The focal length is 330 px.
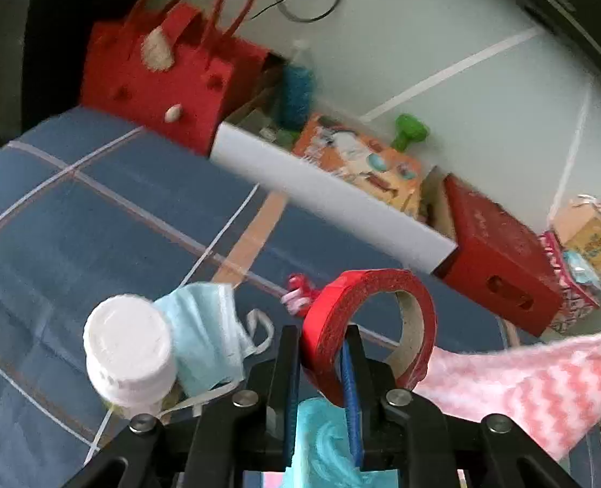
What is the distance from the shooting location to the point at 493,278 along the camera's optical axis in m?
0.554

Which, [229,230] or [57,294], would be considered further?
[229,230]

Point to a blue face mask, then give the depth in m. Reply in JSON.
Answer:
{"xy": [209, 338], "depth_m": 0.248}

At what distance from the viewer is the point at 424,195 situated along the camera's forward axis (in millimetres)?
702

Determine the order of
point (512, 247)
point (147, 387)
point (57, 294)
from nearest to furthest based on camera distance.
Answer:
point (147, 387)
point (57, 294)
point (512, 247)

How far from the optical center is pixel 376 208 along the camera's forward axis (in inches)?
18.56

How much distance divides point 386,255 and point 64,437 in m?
0.432

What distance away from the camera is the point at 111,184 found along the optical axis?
32.9cm

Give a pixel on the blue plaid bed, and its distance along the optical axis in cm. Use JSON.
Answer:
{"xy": [64, 225], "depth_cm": 26.7}

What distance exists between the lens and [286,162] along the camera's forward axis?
0.462 metres

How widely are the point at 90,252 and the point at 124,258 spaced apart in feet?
0.116

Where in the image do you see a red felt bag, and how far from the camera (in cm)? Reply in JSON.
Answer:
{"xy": [166, 78], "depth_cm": 43.5}

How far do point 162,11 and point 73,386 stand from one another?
58.6 cm

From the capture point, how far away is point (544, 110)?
0.561 m

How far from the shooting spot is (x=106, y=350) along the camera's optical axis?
140 millimetres

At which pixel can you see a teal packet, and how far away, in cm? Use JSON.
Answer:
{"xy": [328, 467], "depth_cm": 15.4}

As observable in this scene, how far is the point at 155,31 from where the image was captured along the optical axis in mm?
390

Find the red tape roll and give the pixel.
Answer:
(365,327)

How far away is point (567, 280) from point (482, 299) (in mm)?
278

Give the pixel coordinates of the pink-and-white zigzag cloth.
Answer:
[540,390]

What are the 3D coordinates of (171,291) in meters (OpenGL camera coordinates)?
(-0.116, -0.042, -0.281)

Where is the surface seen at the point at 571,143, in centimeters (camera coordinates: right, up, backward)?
(65.2, 25.1, -57.7)

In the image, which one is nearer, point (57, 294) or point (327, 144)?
point (57, 294)
